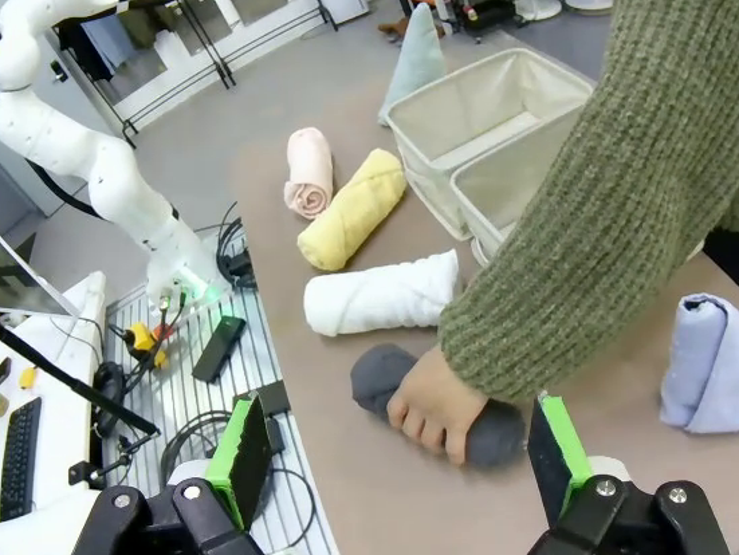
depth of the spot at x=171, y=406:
36.4 in
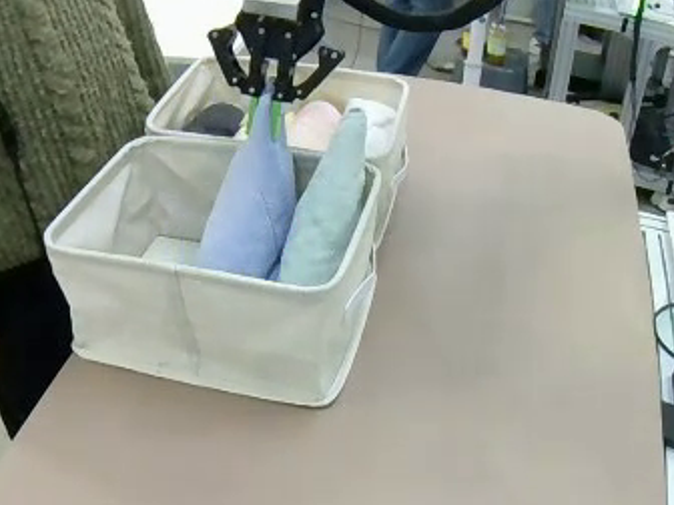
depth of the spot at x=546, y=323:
30.2 in
